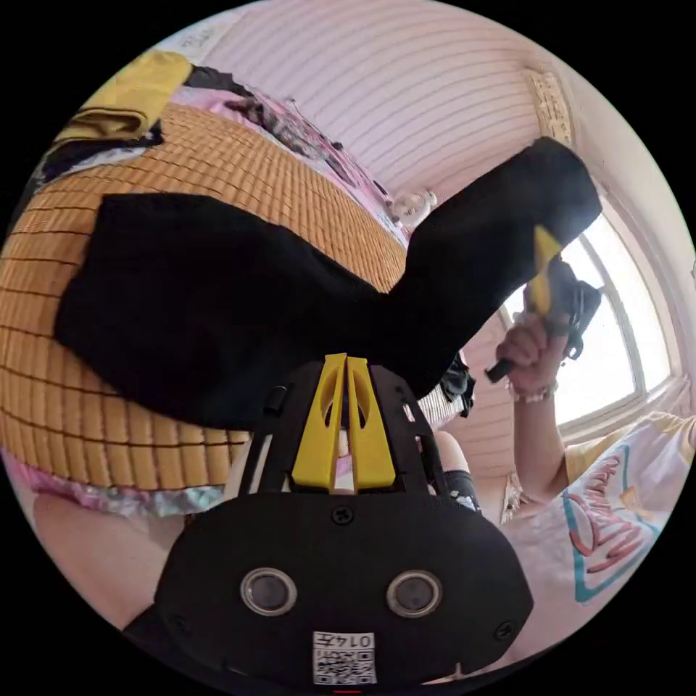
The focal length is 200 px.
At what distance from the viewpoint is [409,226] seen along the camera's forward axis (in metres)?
1.091

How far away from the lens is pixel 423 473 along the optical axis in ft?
0.201

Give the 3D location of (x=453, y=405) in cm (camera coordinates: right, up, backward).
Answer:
(39.3, -19.2, -71.0)

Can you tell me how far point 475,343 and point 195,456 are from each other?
194.1 cm

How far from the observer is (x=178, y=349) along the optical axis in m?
0.142

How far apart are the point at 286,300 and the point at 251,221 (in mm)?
137

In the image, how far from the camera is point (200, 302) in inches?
6.57

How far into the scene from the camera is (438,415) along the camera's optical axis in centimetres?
56.7

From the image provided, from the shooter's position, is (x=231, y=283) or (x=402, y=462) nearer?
(x=402, y=462)

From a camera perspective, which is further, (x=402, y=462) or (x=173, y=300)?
(x=173, y=300)

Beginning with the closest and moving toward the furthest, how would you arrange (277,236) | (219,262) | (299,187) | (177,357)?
(177,357), (219,262), (277,236), (299,187)

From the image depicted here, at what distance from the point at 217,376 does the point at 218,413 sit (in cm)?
3.5

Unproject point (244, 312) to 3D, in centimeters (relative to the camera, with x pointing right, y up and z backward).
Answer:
(-11.7, 4.7, -20.4)

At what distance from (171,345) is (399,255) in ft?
3.005

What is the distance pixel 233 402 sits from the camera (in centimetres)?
17.6

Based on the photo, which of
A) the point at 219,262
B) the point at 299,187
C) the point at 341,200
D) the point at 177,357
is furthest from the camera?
the point at 341,200

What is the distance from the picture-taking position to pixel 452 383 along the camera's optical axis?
70.1cm

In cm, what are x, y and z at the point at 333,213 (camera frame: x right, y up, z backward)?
(-5.0, 40.3, -49.8)

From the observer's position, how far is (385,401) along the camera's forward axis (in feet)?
0.293

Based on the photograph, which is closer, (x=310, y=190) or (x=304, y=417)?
(x=304, y=417)

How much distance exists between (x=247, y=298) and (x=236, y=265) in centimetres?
4.5

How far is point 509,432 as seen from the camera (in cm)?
135.3

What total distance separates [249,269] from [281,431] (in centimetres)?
21.9
